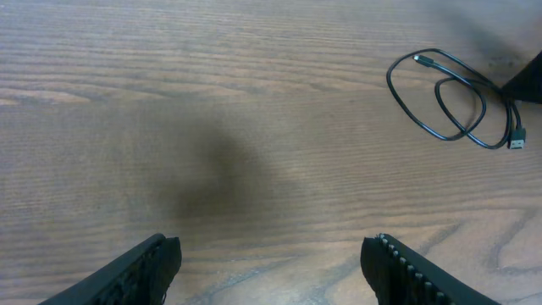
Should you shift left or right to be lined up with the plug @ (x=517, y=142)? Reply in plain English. To line up with the plug @ (x=517, y=142), the gripper must shift right.
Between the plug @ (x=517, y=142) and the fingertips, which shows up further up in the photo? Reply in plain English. In the photo, the plug @ (x=517, y=142) appears further up.
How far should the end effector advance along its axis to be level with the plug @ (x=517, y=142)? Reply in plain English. In the pointing direction, the distance still to close between the jaws and the plug @ (x=517, y=142) is 10.0 in.
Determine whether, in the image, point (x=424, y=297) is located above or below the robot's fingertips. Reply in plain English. Point (x=424, y=297) appears below the robot's fingertips in the image.
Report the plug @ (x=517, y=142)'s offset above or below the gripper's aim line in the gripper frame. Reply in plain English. In the end effector's frame, the vertical correction needed to align with the plug @ (x=517, y=142) is 2.8 in down.
